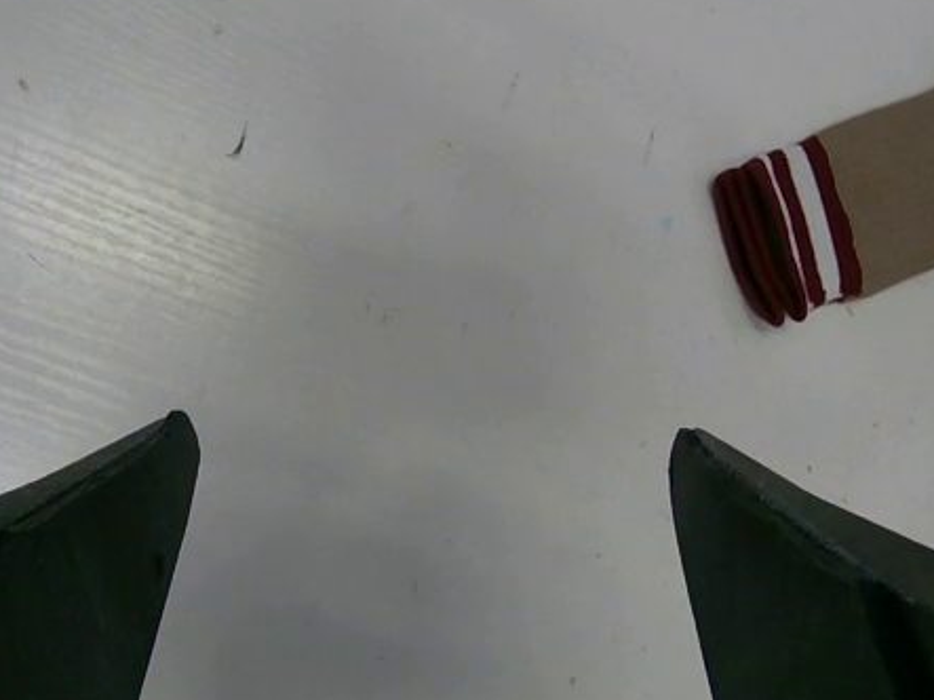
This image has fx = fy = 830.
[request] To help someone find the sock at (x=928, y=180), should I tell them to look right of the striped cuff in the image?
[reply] yes
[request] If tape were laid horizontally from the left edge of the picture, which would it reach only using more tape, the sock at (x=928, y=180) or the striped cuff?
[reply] the sock
